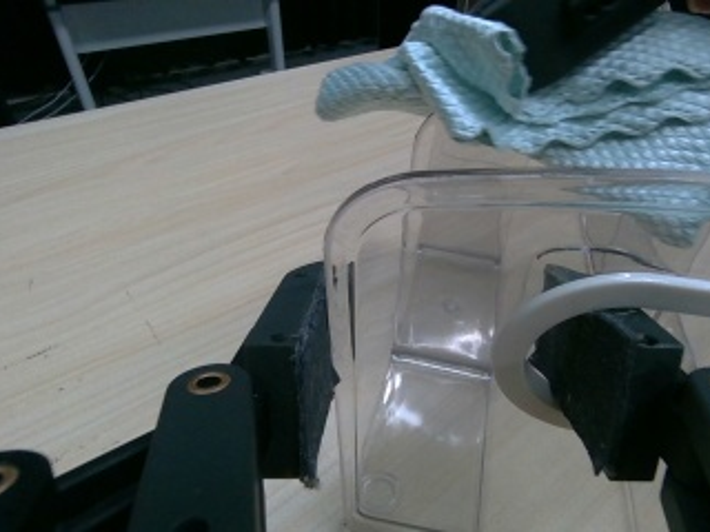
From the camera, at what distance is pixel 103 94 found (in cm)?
197.4

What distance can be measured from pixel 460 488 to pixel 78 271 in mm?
227

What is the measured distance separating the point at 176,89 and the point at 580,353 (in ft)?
7.335

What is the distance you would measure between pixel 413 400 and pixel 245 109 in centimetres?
32.4

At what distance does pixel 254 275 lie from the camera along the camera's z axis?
0.886ft

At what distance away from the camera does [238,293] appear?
25.9 cm

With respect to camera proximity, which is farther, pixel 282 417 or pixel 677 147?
pixel 677 147

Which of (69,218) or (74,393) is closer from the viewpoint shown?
(74,393)

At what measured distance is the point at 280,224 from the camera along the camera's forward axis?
30.5 centimetres

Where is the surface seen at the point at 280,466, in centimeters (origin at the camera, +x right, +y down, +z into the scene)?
(-1.2, 3.2, 7.7)

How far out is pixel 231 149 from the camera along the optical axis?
1.238 ft

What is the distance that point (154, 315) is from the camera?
0.249m

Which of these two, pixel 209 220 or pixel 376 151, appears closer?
pixel 209 220

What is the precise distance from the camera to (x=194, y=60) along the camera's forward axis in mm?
2230

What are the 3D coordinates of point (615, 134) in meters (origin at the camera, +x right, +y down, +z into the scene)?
(0.065, -0.033, 0.114)

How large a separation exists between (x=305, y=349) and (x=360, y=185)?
0.898ft

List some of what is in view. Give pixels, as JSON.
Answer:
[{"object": "clear plastic box", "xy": [460, 366]}, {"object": "white curved handle", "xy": [635, 300]}]

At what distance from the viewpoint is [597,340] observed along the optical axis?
0.244 feet
